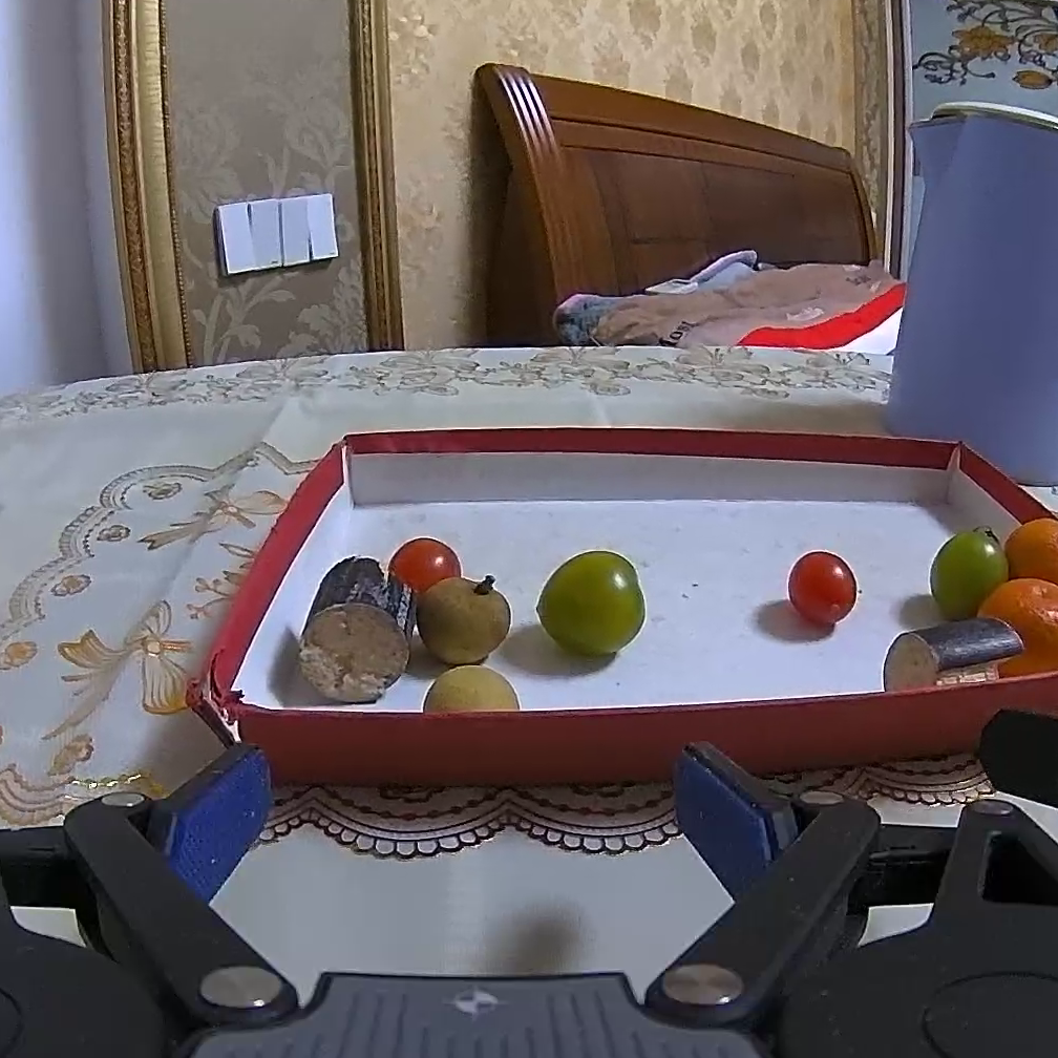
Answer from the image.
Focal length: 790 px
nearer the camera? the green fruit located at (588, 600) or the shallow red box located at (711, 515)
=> green fruit
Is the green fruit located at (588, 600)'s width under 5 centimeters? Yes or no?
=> Yes.
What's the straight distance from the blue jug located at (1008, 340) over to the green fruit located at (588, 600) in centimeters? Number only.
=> 34.3
